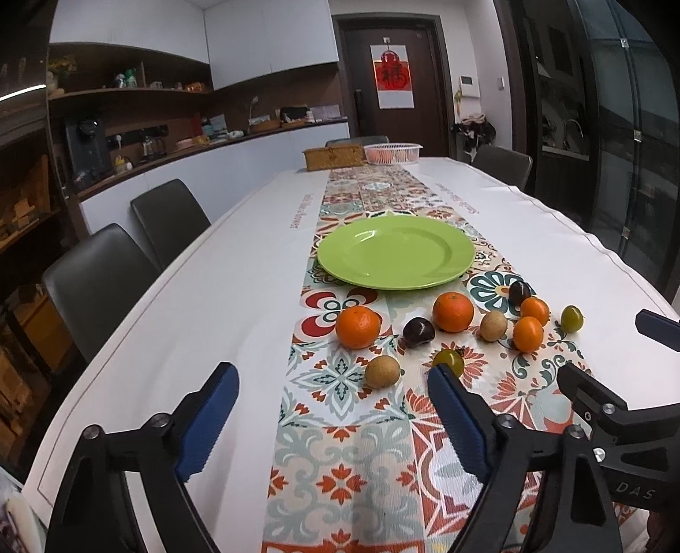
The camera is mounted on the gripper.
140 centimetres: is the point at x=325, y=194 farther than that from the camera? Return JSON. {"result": false}
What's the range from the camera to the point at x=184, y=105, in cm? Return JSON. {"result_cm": 166.6}
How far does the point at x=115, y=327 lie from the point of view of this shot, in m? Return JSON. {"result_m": 0.576}
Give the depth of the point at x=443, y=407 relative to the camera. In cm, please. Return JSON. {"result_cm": 9.0}
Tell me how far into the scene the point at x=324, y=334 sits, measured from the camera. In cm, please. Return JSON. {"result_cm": 26.4}
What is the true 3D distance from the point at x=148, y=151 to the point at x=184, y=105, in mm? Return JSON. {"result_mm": 787}
